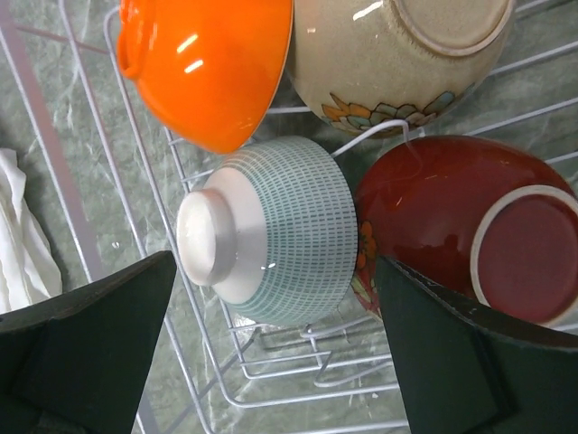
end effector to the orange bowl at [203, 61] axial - 7.2 centimetres
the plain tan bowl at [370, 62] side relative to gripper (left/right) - Right
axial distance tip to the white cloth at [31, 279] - 7.3 centimetres
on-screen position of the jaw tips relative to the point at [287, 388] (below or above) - Above
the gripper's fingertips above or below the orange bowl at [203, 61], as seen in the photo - Below
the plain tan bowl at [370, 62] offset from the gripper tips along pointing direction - 6.0 centimetres
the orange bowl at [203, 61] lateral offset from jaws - Left: 3.3 centimetres
